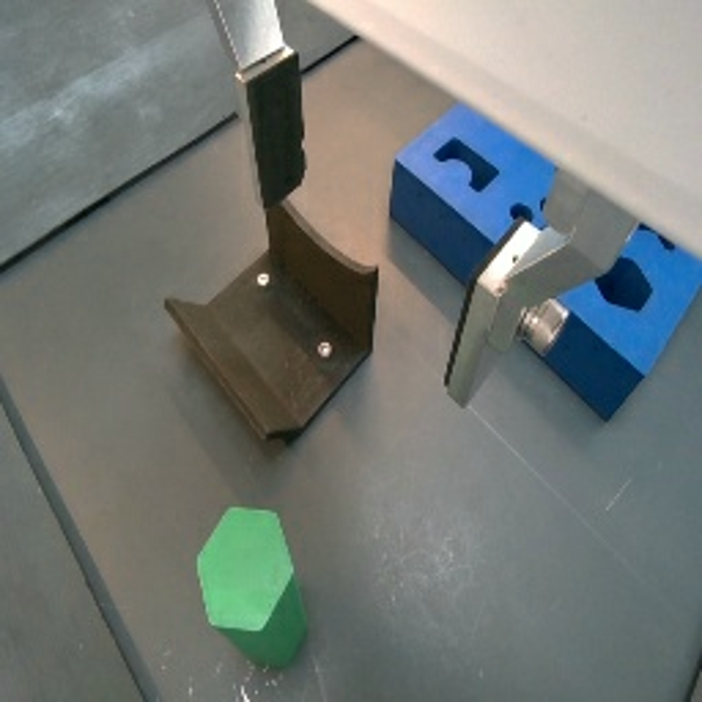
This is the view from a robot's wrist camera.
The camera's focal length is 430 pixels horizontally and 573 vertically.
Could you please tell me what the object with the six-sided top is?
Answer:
It is a green hexagonal peg or block standing upright.
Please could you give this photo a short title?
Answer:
Robot gripper above shape-fitting pieces
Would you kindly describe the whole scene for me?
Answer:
Two metal gripper fingers with dark pads reach in over a grey work surface. Below them are a dark cradle-like holder fastened with two screws and a green hexagonal peg standing near the bottom. A blue block with shaped holes cut into its top sits at the right, partly hidden by the gripper.
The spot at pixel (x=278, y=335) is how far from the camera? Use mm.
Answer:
342 mm.
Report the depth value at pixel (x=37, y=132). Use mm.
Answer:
386 mm.
